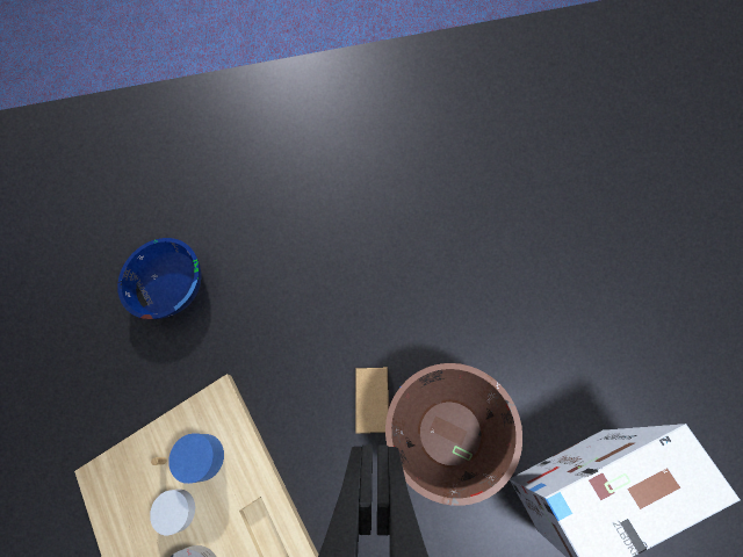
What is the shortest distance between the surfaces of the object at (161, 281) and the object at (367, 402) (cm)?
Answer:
18
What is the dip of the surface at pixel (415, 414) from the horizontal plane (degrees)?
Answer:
73
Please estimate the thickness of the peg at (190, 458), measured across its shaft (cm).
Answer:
4
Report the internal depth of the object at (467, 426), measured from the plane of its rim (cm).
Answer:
8
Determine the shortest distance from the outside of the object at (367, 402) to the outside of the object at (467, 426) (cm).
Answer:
2
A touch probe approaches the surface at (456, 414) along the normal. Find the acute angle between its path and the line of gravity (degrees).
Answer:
0
